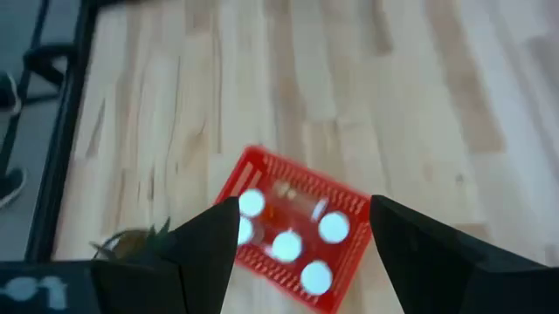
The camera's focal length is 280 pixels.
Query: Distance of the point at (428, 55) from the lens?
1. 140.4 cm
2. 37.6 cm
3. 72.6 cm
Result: 2
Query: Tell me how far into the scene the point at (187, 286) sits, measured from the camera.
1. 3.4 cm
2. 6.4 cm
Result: 2
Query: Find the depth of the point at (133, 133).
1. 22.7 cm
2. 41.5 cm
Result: 2
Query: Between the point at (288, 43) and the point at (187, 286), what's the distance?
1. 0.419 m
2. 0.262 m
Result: 1
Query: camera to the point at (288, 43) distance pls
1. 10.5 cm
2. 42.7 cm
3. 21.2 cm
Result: 2
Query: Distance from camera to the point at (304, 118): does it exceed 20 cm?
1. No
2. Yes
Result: 2
